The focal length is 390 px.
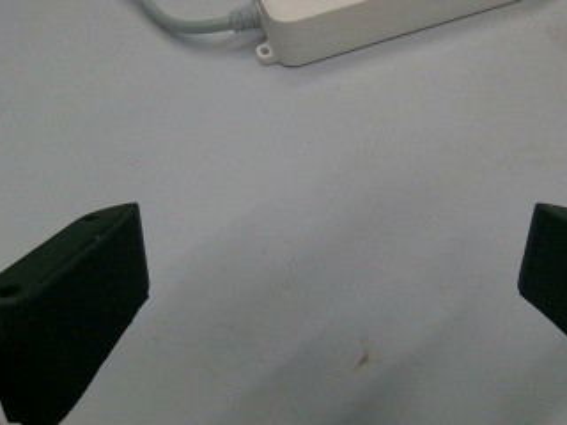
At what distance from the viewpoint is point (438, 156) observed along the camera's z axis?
0.169 meters

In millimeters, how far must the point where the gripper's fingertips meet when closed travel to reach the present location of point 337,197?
57

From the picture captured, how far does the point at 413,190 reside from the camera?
0.534 feet

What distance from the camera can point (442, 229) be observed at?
15.2cm

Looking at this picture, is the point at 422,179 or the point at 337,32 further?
the point at 337,32

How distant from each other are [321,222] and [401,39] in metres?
0.125

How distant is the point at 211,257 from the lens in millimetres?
161

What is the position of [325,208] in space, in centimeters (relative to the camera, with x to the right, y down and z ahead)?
(1.8, -0.2, 16.5)

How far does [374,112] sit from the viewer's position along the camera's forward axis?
18.9 centimetres

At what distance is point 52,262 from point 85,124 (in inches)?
6.72

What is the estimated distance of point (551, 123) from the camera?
168mm

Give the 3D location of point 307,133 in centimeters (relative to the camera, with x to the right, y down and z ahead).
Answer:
(1.2, -3.9, 18.8)

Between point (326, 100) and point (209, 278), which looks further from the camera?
point (326, 100)

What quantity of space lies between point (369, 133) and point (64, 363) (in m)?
0.153

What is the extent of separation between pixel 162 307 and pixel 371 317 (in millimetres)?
81

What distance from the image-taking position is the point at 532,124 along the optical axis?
6.67 inches

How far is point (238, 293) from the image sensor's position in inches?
5.97

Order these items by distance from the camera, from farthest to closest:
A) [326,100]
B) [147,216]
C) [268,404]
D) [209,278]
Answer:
[326,100] > [147,216] > [209,278] > [268,404]

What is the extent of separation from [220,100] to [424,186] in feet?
0.381

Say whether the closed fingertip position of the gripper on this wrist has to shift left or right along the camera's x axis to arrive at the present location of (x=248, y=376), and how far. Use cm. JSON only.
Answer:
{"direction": "left", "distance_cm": 2.8}

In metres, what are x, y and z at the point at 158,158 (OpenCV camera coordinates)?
(-0.062, -0.027, 0.194)

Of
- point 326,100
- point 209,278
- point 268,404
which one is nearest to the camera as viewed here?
point 268,404

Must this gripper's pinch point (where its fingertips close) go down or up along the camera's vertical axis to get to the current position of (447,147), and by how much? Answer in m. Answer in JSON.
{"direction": "up", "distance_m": 0.032}

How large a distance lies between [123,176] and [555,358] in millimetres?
194

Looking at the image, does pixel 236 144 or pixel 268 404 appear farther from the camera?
pixel 236 144

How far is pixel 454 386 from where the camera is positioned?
0.403 feet

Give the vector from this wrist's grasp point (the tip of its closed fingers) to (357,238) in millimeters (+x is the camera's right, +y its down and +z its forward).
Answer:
(14, 8, 45)
